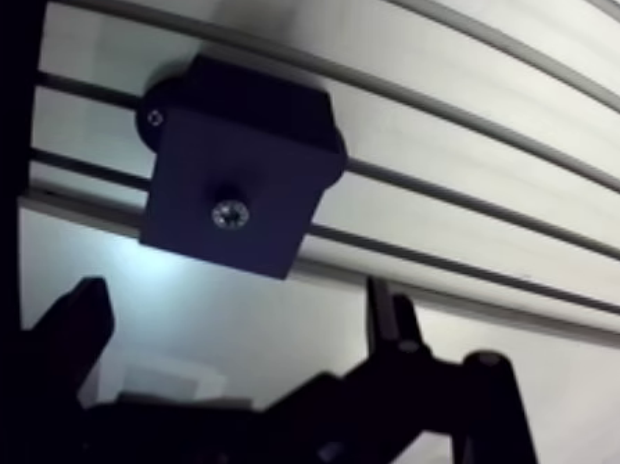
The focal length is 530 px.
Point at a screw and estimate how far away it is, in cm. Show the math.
Pixel: (230, 212)
Opposite edges: (212, 214), (248, 214)
Size in pixels = 248 - 212 = 36 px
True size ≈ 1.6 cm
Distance from the camera = focal length * true size / size in pixels = 530 * 1.6 / 36 = 23.6 cm
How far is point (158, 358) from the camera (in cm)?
37.7
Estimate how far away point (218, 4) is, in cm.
24.4
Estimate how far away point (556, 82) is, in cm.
28.1
